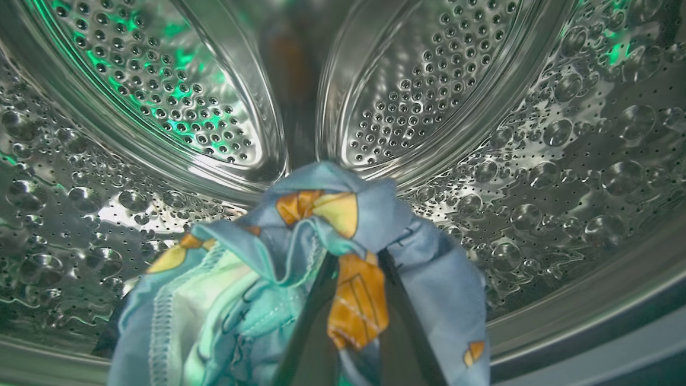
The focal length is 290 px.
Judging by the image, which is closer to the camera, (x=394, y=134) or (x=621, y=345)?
(x=621, y=345)

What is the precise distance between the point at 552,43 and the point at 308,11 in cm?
22.1

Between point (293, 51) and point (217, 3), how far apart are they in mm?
69

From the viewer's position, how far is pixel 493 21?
0.959 feet

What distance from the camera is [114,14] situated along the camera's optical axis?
249 millimetres

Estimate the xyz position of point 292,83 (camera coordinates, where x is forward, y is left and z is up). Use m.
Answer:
(0.290, 0.050, 0.106)

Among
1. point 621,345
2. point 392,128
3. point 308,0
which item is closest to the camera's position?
point 621,345

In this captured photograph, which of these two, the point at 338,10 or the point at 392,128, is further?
the point at 392,128

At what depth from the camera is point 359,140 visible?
35.5 cm

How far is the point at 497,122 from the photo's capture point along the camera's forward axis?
1.049ft

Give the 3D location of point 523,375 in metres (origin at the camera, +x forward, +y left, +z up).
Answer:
(0.117, -0.078, -0.079)

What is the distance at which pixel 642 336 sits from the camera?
0.315ft

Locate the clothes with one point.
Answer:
(257, 291)

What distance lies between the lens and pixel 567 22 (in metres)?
0.248

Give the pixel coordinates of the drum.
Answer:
(151, 101)

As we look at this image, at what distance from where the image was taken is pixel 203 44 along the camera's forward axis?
0.894 ft

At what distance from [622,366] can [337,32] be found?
11.28 inches

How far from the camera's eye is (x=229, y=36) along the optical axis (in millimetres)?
265

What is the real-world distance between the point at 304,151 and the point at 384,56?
0.426 ft
